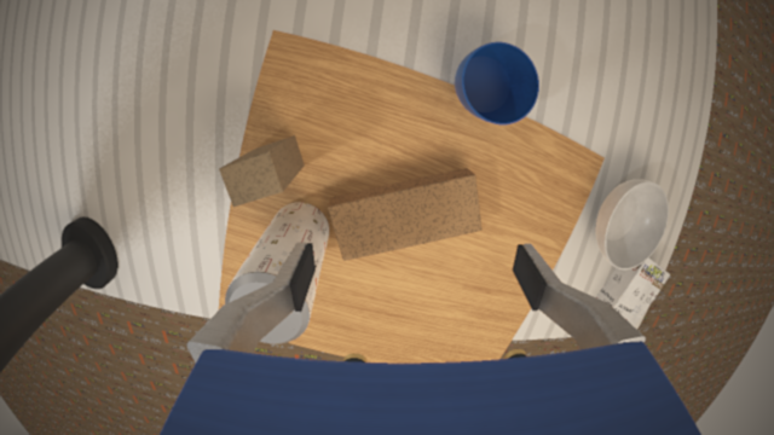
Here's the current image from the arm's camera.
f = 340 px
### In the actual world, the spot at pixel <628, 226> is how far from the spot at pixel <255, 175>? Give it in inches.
15

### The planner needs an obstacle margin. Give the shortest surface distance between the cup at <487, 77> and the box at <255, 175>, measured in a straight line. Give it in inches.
5

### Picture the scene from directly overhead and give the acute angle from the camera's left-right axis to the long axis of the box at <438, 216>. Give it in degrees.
12

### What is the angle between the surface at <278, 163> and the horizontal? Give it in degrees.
89

